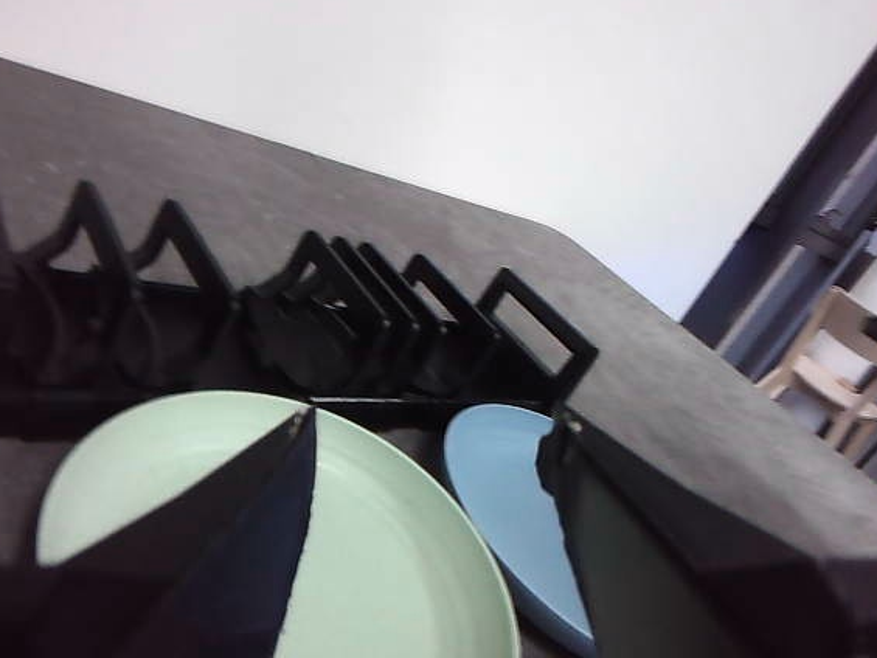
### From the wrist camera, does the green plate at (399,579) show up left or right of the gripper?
Left, that's it.

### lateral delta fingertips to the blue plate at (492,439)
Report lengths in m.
Approximately 0.040 metres to the right.

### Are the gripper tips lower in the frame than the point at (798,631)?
No.

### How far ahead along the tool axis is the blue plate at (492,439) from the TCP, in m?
Approximately 0.293 metres.

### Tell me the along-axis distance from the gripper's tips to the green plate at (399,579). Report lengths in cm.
Around 15.0 centimetres forward.

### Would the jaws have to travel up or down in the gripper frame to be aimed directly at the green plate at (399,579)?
Move the gripper down.

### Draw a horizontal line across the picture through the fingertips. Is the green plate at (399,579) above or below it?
In the picture, the green plate at (399,579) is below the fingertips.

